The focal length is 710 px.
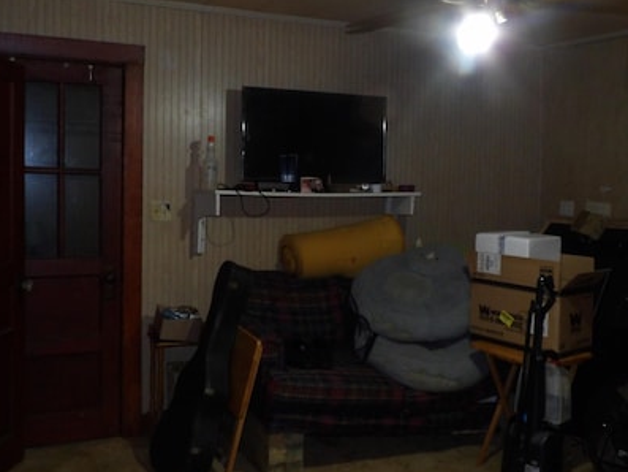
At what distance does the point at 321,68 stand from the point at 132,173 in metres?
1.33

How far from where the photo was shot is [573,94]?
481 cm

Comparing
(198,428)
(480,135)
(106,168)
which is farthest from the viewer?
(480,135)

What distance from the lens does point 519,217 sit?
5.08m

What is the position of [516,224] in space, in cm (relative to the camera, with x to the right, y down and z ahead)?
(147, -9, 507)

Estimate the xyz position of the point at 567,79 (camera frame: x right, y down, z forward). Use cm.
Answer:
(177, -109, 485)

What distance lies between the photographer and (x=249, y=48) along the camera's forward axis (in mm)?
4230

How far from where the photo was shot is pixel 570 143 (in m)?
4.86

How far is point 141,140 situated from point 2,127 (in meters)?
0.77

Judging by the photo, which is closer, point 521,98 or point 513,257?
point 513,257

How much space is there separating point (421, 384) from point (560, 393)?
69cm

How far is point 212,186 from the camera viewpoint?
4033 mm

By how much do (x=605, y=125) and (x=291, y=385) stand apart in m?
2.72

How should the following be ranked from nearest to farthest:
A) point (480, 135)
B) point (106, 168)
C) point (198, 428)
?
1. point (198, 428)
2. point (106, 168)
3. point (480, 135)

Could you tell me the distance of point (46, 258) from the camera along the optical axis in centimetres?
397

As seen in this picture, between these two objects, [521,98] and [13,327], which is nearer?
[13,327]

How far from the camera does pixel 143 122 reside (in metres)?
4.01

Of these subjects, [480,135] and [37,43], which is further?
[480,135]

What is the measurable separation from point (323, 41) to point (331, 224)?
3.75 feet

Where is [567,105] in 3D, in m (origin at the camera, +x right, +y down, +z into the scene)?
(1.77, -0.91, 4.87)

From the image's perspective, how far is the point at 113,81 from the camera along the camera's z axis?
4010mm

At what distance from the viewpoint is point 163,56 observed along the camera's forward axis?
4.04 m

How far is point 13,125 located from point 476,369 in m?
2.64
